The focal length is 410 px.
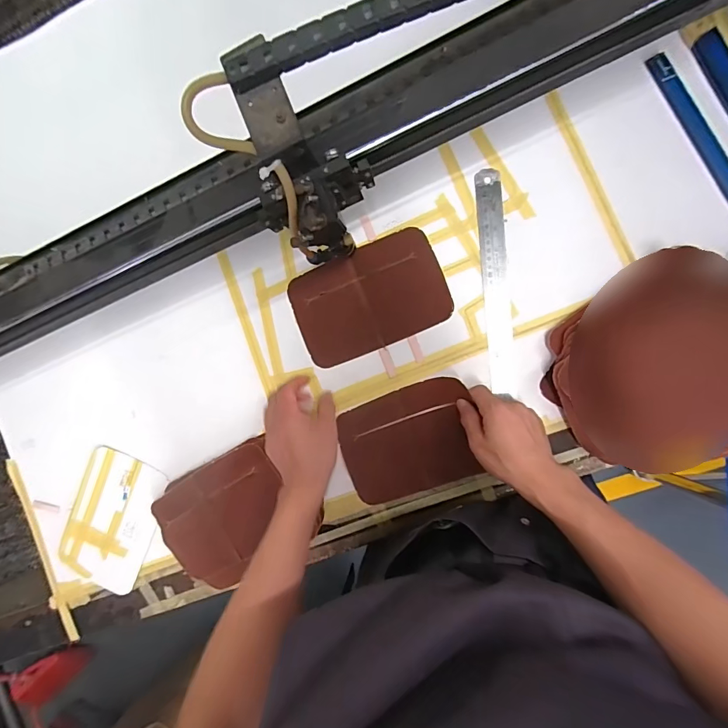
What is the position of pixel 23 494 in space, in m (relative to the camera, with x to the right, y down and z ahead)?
(-0.515, 0.197, 0.620)

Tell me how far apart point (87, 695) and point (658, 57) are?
7.185ft

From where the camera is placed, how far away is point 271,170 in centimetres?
34.3

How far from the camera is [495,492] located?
0.52 meters

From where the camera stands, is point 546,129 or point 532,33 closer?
point 532,33

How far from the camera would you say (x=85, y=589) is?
0.62 meters

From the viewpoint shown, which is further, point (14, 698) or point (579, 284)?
point (14, 698)

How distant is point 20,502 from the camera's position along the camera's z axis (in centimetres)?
61.8

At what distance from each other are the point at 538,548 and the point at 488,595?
0.463 feet

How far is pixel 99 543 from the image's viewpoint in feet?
1.97

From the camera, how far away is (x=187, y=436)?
59.5 centimetres

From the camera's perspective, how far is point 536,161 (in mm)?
495

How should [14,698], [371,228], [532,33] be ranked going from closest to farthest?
[532,33] → [371,228] → [14,698]

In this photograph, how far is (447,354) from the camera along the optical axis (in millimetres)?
520

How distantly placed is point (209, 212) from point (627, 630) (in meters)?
0.52

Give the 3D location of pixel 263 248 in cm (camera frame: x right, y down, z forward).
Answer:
(-13.6, -15.7, 55.5)

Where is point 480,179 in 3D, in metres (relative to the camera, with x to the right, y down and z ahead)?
(0.144, -0.229, 0.507)

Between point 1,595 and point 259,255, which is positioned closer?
point 259,255

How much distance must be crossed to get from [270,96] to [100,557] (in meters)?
0.65

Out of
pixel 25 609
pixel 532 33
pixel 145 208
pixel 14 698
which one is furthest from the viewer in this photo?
pixel 14 698

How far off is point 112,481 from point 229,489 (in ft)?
0.65

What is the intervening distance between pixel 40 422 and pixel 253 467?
34.2 centimetres

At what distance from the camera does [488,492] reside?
1.707ft
